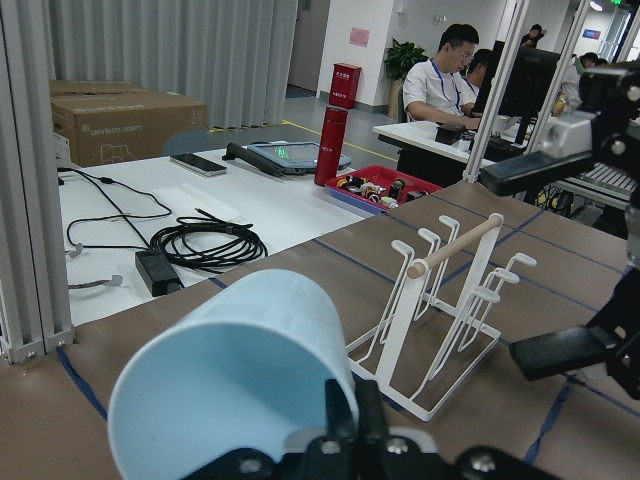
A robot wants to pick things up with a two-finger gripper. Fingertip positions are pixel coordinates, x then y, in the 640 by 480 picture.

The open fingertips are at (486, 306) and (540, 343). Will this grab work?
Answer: No

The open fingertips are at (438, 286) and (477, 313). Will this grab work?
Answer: No

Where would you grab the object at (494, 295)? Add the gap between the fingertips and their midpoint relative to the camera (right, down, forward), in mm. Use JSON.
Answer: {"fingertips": [[451, 317], [480, 305]], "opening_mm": 52, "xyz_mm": [158, 76, 509]}

